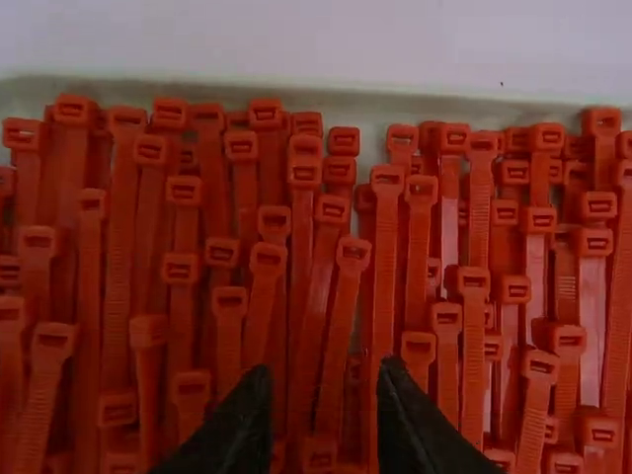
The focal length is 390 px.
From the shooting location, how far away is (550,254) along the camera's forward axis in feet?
0.380

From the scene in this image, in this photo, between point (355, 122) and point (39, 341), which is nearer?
point (39, 341)

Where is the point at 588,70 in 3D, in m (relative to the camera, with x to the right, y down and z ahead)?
(0.091, -0.059, 0.132)

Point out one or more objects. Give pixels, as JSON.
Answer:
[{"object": "ties", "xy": [326, 248]}]

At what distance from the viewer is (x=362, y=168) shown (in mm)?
117

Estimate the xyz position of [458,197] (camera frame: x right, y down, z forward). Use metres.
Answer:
(0.040, -0.013, 0.114)

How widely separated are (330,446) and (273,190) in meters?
0.071

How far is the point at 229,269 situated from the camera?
0.103 meters

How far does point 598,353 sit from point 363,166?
8.8 centimetres

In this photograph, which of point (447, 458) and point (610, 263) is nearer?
point (447, 458)

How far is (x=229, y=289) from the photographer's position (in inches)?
3.97

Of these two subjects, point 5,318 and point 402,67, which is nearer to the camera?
point 5,318

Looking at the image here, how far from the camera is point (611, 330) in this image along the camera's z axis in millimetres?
112

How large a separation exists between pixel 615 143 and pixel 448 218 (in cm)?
5.7

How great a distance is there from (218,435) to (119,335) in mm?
53

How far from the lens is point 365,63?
12.3 centimetres

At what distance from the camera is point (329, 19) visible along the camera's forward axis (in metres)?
0.124

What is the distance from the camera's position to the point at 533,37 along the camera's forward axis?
13.2cm
